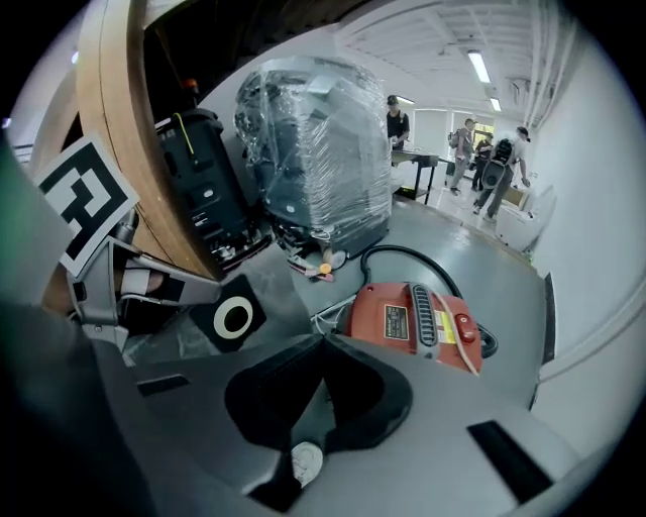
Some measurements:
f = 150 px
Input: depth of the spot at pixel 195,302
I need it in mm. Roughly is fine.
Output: Approx. 119 millimeters.
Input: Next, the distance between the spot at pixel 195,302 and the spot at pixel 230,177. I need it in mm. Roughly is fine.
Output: Approx. 992 millimeters.
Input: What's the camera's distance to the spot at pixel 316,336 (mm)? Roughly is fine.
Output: Approx. 100 millimeters.
